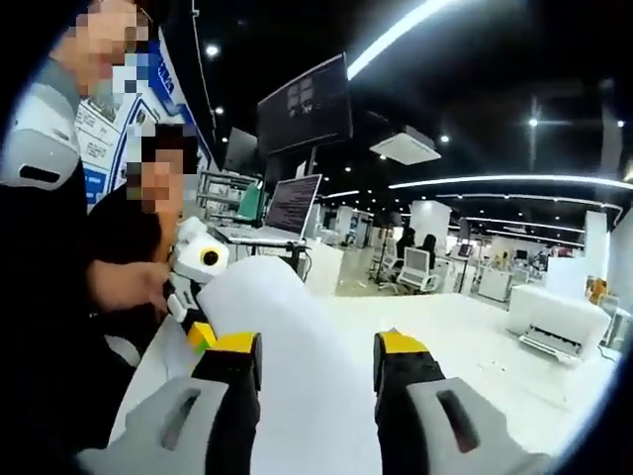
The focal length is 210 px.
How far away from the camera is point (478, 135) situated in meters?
2.180

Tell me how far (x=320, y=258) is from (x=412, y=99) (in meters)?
2.392

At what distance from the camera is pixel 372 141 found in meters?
3.379

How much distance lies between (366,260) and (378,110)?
346.3cm

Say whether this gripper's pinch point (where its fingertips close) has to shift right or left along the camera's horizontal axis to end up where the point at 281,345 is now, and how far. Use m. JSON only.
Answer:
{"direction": "left", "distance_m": 0.045}

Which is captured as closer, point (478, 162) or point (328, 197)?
point (478, 162)

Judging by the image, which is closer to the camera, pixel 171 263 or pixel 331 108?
pixel 171 263

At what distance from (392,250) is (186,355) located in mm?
3813

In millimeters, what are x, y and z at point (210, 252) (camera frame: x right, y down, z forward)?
(-148, 17, 263)

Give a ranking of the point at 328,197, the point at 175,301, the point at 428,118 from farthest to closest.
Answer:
1. the point at 328,197
2. the point at 428,118
3. the point at 175,301

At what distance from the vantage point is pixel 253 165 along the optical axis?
1.524 metres

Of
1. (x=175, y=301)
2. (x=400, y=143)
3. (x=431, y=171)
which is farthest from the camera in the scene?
(x=431, y=171)

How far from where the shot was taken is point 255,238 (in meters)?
0.612

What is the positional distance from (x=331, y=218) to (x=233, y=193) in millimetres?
2549

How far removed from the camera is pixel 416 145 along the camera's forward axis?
2787 millimetres

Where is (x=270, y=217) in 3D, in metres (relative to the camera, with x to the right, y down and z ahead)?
(-0.214, -0.107, 0.942)

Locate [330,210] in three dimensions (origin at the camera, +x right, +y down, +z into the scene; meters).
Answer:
(0.354, -0.776, 5.324)

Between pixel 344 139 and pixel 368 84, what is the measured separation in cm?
225.5

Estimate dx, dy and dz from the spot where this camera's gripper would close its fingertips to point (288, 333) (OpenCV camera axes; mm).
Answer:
(-38, 33, 54)

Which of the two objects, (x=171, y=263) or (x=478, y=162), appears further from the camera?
(x=478, y=162)

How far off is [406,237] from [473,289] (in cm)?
273.7

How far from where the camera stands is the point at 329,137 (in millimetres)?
651

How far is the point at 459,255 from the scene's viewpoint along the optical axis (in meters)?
2.909

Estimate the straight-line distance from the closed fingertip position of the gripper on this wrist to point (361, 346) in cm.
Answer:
28.2

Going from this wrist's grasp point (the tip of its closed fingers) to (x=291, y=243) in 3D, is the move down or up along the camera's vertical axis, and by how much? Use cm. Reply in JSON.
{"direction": "up", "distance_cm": 4.4}

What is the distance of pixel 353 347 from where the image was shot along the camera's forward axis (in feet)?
1.154

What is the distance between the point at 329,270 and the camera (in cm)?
212.6
